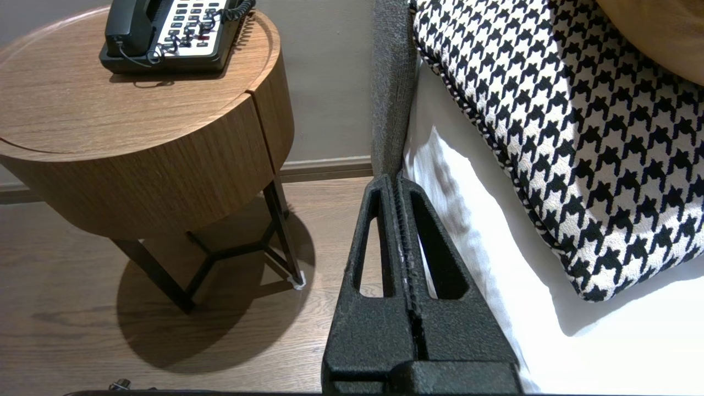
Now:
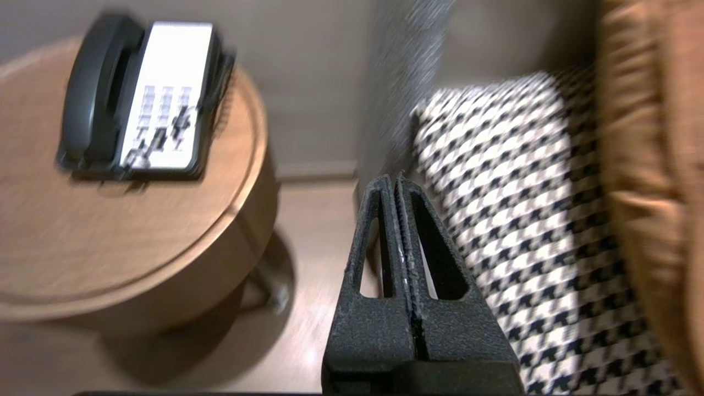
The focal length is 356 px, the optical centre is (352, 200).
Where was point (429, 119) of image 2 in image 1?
[424, 3]
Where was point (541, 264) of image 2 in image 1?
[532, 67]
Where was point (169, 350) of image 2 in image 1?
[187, 324]
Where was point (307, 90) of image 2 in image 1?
[323, 63]
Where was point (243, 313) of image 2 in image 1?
[264, 290]
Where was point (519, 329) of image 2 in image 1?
[516, 122]
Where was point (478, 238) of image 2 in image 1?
[472, 68]
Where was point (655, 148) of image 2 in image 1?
out of view
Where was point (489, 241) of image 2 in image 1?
[482, 66]
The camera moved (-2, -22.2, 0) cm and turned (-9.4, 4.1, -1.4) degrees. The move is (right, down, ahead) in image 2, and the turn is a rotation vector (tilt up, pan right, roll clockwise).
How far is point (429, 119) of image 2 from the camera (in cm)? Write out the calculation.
In image 1: (424, 3)
Lens distortion: small
Corrected for the turn = (424, 3) rotated by (9.4, -4.1, 1.4) degrees = (410, -77)
Parallax in y = -77 − 119 = -196 px
Pixels from centre = -77 − 200 = -277 px
Depth = (focal length × move down − pixels from centre × move ahead) ÷ parallax = (356 × (-22.2) − (-277) × 0) ÷ (-196) = (-7903.2 − 0) ÷ (-196) = -7903.2 ÷ (-196) = 40.3 cm
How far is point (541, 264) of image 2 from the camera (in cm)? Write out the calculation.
In image 1: (532, 67)
Lens distortion: small
Corrected for the turn = (532, 67) rotated by (9.4, -4.1, 1.4) degrees = (517, 6)
Parallax in y = 6 − 264 = -258 px
Pixels from centre = 6 − 200 = -194 px
Depth = (focal length × move down − pixels from centre × move ahead) ÷ parallax = (356 × (-22.2) − (-194) × 0) ÷ (-258) = (-7903.2 − 0) ÷ (-258) = -7903.2 ÷ (-258) = 30.6 cm
